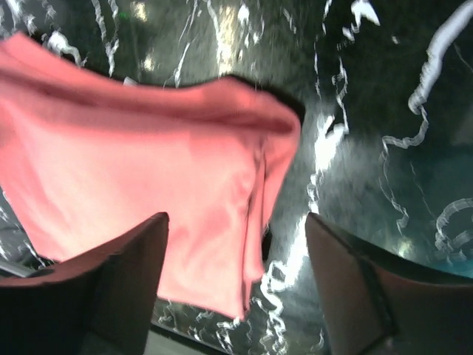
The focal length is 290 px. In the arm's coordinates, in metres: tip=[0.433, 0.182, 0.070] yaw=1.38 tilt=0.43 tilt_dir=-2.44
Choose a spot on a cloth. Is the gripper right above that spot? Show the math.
Cloth: at (100, 153)
Where the gripper would land: (254, 184)
Gap right in the picture ~ -0.112 m
Gap up in the picture ~ 0.003 m
Picture right, in the arm's axes = (cos(yaw), sin(yaw)) = (cos(1.38), sin(1.38)) = (0.190, 0.982)
Picture up, in the arm's axes = (-sin(yaw), cos(yaw)) = (-0.982, 0.190)
Move = gap right * picture right + gap up * picture up = -0.112 * (0.190, 0.982) + 0.003 * (-0.982, 0.190) = (-0.024, -0.109) m
Goal = tip + move = (0.433, 0.182) + (-0.024, -0.109) = (0.409, 0.073) m
Length of the move = sqrt((-0.024)**2 + (-0.109)**2) = 0.112 m
Lined up (within 0.02 m)? 0.112 >= 0.02, so no
